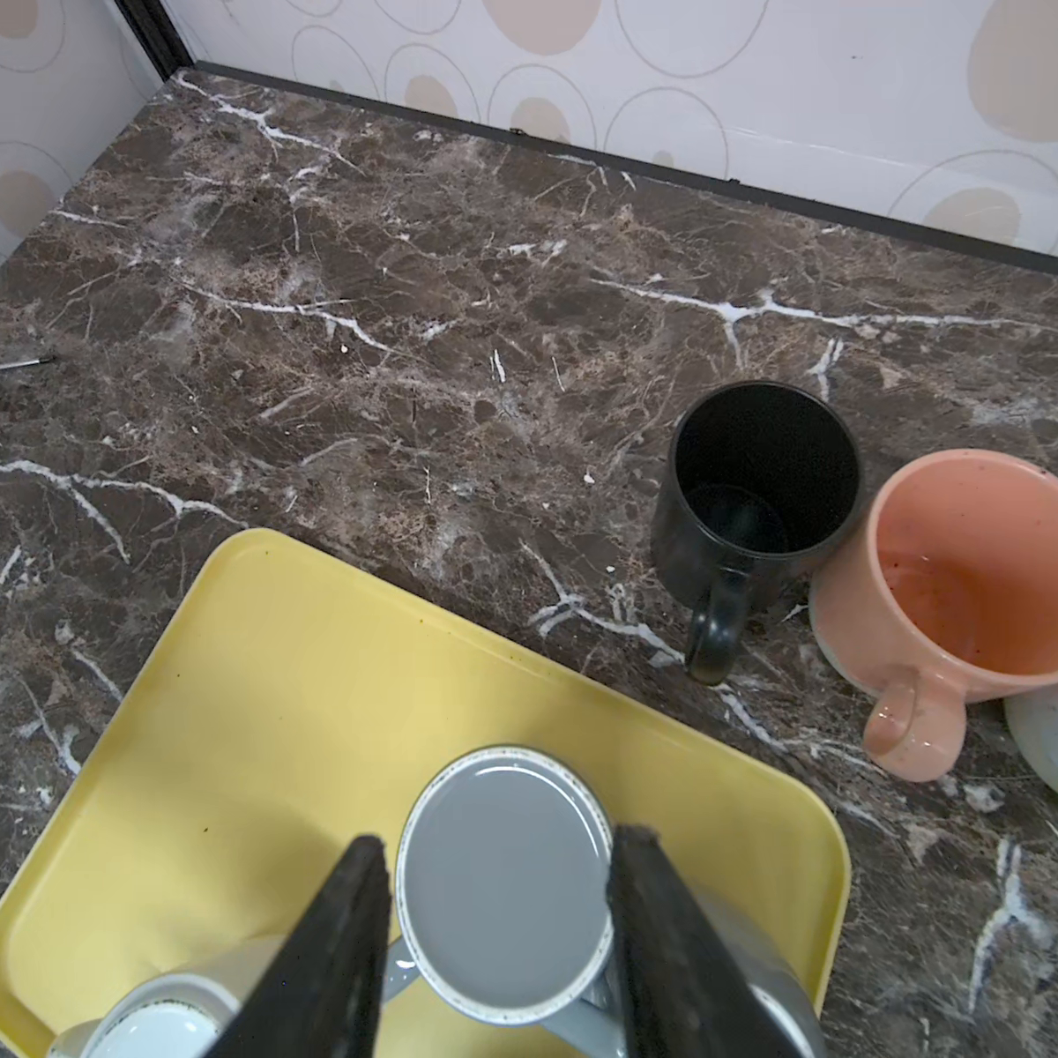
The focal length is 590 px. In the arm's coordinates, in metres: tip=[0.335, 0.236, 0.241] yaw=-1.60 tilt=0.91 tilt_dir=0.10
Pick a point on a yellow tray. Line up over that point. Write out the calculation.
Yellow tray: at (316, 689)
Spot straight below the gripper: (547, 838)
Gap right in the picture ≈ -0.140 m
Gap up in the picture ≈ 0.070 m
Picture right, in the arm's axes = (cos(yaw), sin(yaw)) = (cos(-1.60), sin(-1.60)) = (-0.029, -1.000)
Picture up, in the arm's axes = (-sin(yaw), cos(yaw)) = (1.000, -0.029)
Move = gap right * picture right + gap up * picture up = -0.140 * (-0.029, -1.000) + 0.070 * (1.000, -0.029) = (0.074, 0.138) m
New position = tip + move = (0.335, 0.236) + (0.074, 0.138) = (0.409, 0.374) m
Length of the move = sqrt(0.074^2 + 0.138^2) = 0.157 m
Lined up already (within 0.02 m)? 0.157 >= 0.02, so no
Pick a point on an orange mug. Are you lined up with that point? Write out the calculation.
Orange mug: at (968, 600)
Spot straight below the gripper: (547, 838)
Gap right in the picture ≈ 0.209 m
Gap up in the picture ≈ 0.098 m
Picture right, in the arm's axes = (cos(yaw), sin(yaw)) = (cos(-1.60), sin(-1.60)) = (-0.029, -1.000)
Picture up, in the arm's axes = (-sin(yaw), cos(yaw)) = (1.000, -0.029)
Move = gap right * picture right + gap up * picture up = 0.209 * (-0.029, -1.000) + 0.098 * (1.000, -0.029) = (0.092, -0.212) m
New position = tip + move = (0.335, 0.236) + (0.092, -0.212) = (0.427, 0.024) m
Length of the move = sqrt(0.092^2 + (-0.212)^2) = 0.231 m
Lined up (within 0.02 m)? 0.231 >= 0.02, so no
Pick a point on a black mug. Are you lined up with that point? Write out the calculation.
Black mug: at (756, 504)
Spot straight below the gripper: (547, 838)
Gap right in the picture ≈ 0.119 m
Gap up in the picture ≈ 0.159 m
Picture right, in the arm's axes = (cos(yaw), sin(yaw)) = (cos(-1.60), sin(-1.60)) = (-0.029, -1.000)
Picture up, in the arm's axes = (-sin(yaw), cos(yaw)) = (1.000, -0.029)
Move = gap right * picture right + gap up * picture up = 0.119 * (-0.029, -1.000) + 0.159 * (1.000, -0.029) = (0.156, -0.124) m
New position = tip + move = (0.335, 0.236) + (0.156, -0.124) = (0.491, 0.112) m
Length of the move = sqrt(0.156^2 + (-0.124)^2) = 0.199 m
Lined up (within 0.02 m)? 0.199 >= 0.02, so no
